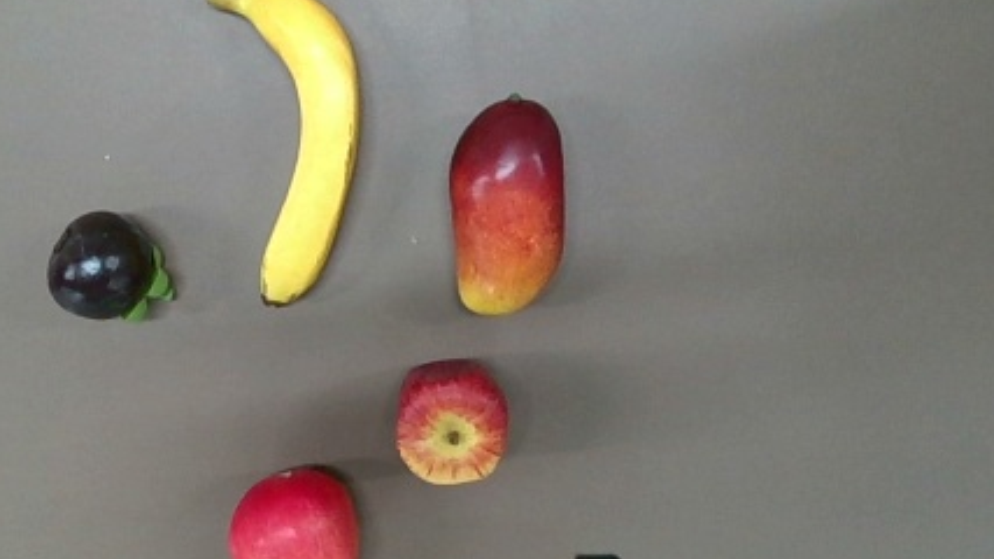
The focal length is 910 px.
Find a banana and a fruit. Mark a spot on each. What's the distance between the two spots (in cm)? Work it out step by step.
Banana: at (308, 40), depth: about 49.4 cm
Fruit: at (506, 159), depth: about 47.6 cm
Offset across the image: about 12.5 cm
Depth offset = 49.4 - 47.6 = 1.8 cm
Distance = sqrt(offset across the image^2 + depth offset^2) = sqrt(12.5^2 + 1.8^2) = 12.6 cm
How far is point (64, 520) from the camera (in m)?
0.588
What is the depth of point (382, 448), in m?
0.565
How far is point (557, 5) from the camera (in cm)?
51.6
